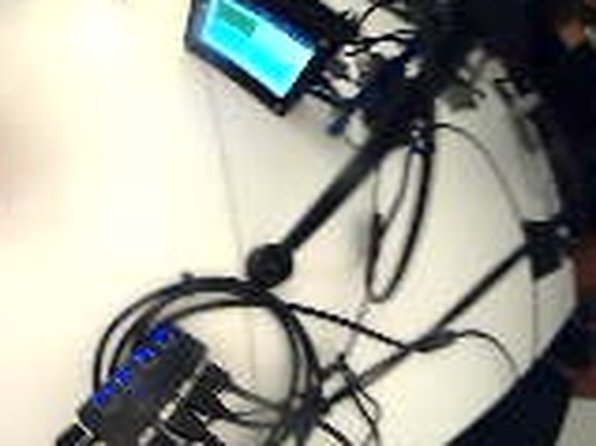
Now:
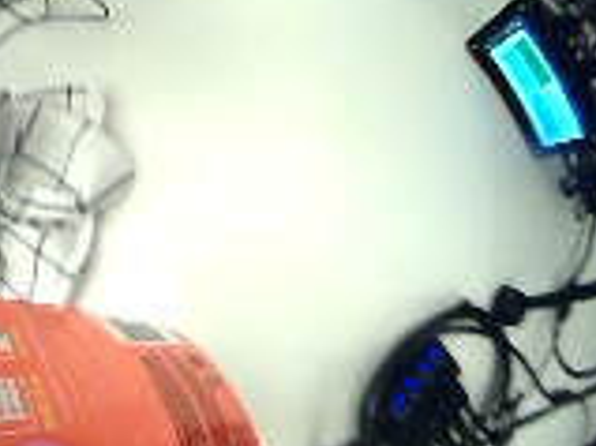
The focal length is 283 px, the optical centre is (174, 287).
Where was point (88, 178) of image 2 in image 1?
out of view
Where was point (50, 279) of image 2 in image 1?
out of view
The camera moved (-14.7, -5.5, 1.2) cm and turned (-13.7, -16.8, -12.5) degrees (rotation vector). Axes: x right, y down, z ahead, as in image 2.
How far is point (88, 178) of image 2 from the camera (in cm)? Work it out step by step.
Same point in image 1: out of view, so can't triangulate
Depth ≈ 21.2 cm
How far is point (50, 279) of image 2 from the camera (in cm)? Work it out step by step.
Same point in image 1: out of view, so can't triangulate
Depth ≈ 23.2 cm
